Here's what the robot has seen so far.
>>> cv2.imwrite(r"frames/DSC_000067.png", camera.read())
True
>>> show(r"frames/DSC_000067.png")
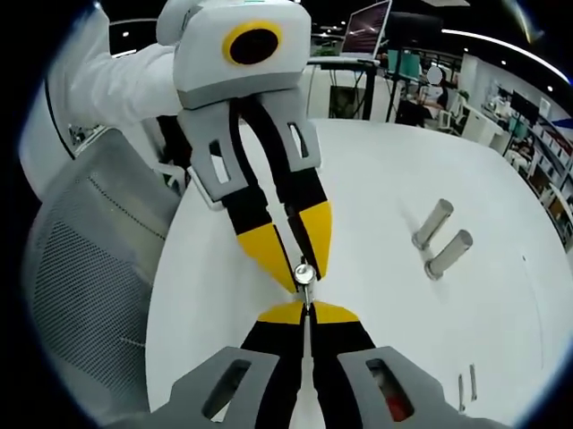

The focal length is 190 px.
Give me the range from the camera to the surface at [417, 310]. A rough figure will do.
14 centimetres
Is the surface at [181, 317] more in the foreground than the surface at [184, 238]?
yes
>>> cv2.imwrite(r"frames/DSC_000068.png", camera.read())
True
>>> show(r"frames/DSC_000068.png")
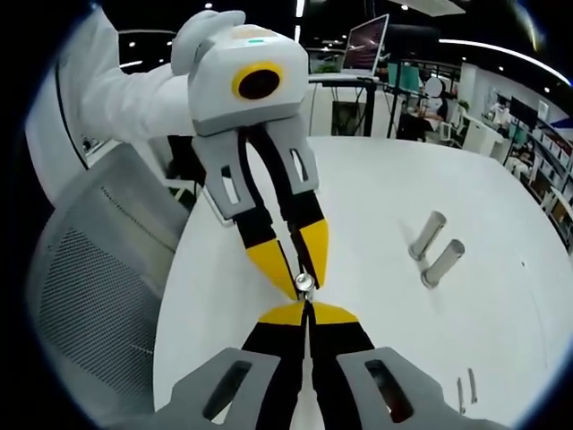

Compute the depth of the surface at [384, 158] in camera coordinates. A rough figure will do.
39 centimetres
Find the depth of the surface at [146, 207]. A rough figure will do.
21 centimetres
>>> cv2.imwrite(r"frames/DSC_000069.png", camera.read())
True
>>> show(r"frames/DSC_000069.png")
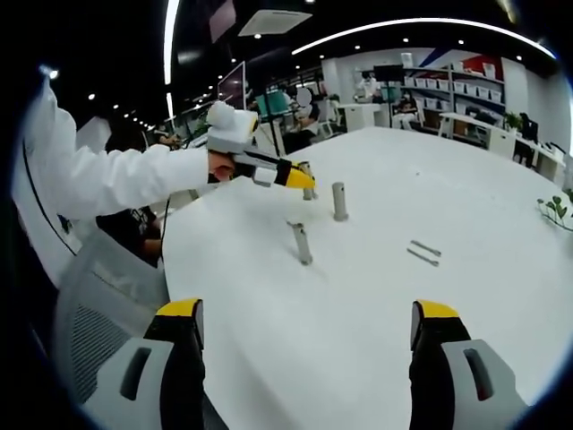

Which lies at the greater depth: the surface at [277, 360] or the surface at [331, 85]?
the surface at [331, 85]
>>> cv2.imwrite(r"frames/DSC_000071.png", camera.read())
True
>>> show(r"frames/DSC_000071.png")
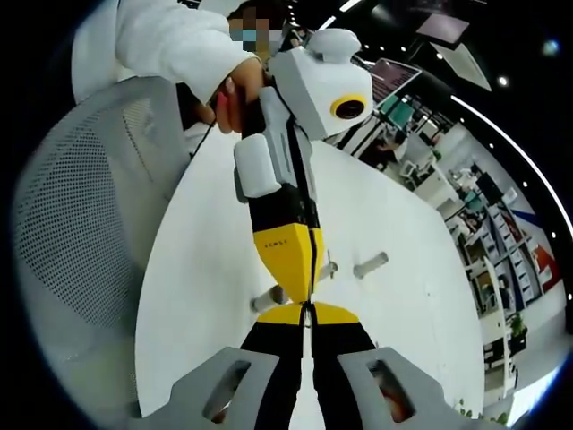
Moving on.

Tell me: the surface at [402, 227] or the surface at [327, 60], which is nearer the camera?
the surface at [327, 60]
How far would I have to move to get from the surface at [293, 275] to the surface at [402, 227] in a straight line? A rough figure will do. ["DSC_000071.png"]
51 centimetres
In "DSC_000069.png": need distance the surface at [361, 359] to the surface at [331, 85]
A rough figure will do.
600 centimetres
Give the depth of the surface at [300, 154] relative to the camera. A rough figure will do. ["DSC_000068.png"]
13 centimetres
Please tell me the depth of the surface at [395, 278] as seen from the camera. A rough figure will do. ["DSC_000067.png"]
17 centimetres
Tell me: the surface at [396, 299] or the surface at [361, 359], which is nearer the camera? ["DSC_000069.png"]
the surface at [361, 359]
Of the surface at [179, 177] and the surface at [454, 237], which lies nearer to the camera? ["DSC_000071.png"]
the surface at [179, 177]
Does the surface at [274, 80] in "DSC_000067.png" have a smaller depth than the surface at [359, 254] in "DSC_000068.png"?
yes
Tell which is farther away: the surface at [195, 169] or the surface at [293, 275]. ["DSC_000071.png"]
the surface at [195, 169]
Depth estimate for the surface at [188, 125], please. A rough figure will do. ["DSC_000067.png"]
9 centimetres
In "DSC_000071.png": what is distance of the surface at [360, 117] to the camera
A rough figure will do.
13 centimetres
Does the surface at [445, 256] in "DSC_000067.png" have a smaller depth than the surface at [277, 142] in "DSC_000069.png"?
yes
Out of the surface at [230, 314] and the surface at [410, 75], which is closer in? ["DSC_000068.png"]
the surface at [230, 314]
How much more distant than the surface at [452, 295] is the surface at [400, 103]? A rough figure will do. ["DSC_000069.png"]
313 centimetres
